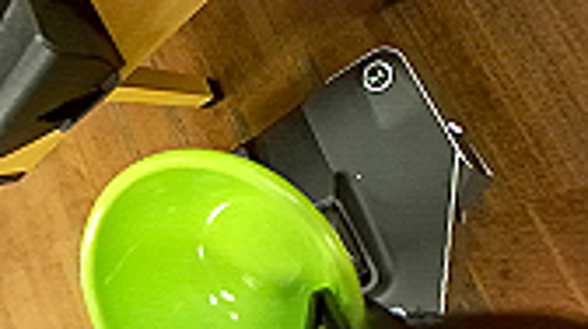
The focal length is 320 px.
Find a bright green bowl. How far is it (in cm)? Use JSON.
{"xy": [211, 250], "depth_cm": 17.3}
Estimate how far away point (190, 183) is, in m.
0.152
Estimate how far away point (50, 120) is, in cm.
35.5
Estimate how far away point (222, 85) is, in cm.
115.1
